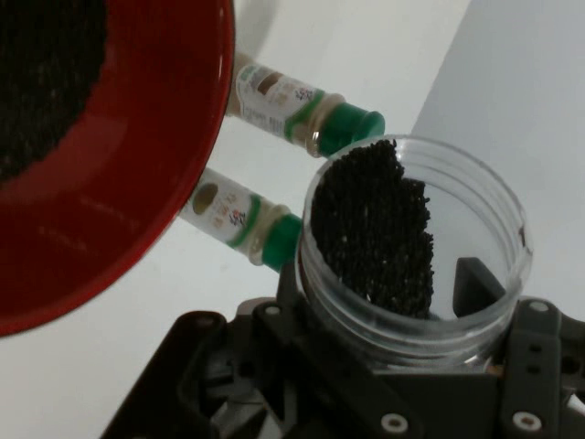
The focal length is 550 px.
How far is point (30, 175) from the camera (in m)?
0.229
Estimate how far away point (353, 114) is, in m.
0.299
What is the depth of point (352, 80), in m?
0.515
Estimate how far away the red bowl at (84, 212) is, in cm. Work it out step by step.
Actual span ≈ 5.6 cm
Edges: (64, 138), (181, 204)
Span in pixels = sqrt((181 - 64)^2 + (204 - 138)^2) = 134 px
Distance = focal length * actual span / span in pixels = 550 * 5.6 / 134 = 23.0 cm
